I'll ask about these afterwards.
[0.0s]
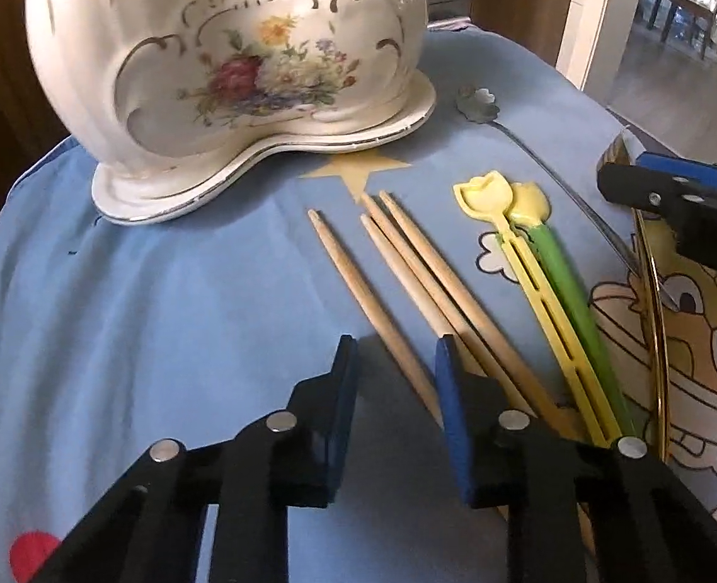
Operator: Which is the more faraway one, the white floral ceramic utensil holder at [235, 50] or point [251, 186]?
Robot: Point [251, 186].
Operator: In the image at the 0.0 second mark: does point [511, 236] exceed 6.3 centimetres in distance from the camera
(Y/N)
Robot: Y.
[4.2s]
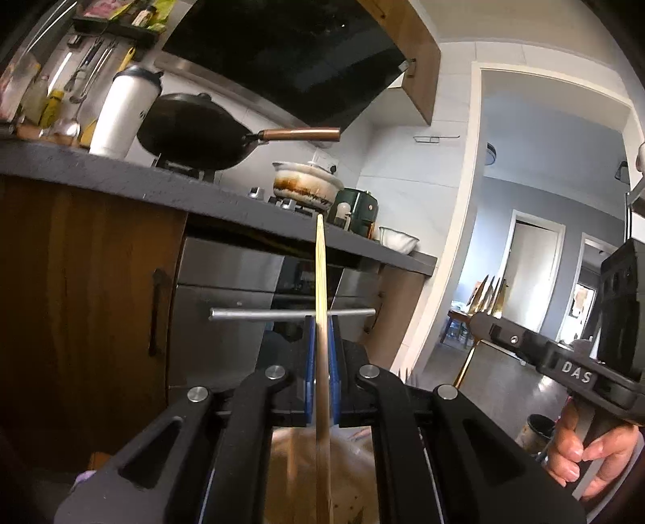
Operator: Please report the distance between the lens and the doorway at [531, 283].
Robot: 262.5 centimetres.
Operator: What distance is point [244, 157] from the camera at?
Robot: 57.3 centimetres.
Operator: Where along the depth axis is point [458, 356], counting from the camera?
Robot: 232.6 centimetres.
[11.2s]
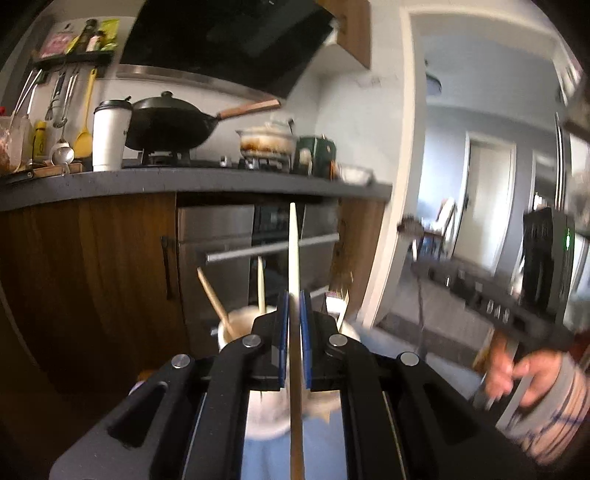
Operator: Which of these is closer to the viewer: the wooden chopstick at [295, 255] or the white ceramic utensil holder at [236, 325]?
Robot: The wooden chopstick.
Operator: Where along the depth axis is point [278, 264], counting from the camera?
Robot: 69.4 centimetres.
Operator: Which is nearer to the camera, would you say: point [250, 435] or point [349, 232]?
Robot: Point [250, 435].
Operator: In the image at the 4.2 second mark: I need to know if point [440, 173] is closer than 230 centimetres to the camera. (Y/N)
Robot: Y.
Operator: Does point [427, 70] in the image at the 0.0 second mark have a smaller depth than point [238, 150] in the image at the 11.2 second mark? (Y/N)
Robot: Y.
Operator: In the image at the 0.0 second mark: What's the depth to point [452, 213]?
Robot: 16.4 centimetres.
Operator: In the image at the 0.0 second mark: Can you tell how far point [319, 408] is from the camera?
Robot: 8.9 centimetres.
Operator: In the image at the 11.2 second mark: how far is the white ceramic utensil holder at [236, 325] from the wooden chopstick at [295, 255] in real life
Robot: 11.2 centimetres.
